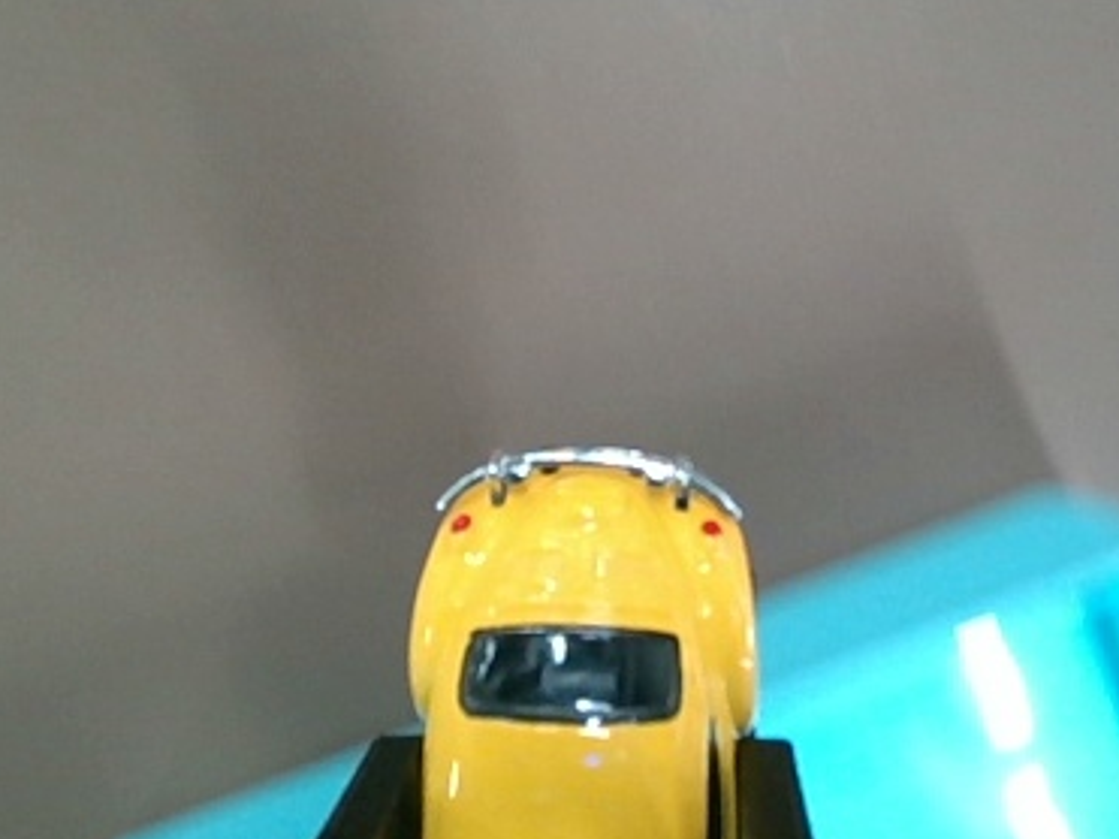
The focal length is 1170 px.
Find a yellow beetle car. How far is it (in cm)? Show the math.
Location: (586, 620)
Edges: (423, 774), (734, 774)
Apparent span = 734 − 423 = 311 px
Physical span ≈ 3.9 cm
Distance from the camera = focal length × physical span ÷ apparent span = 1170 × 3.9 ÷ 311 = 14.7 cm
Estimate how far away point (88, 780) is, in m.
0.324
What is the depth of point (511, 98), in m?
0.312
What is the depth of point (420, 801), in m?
0.152
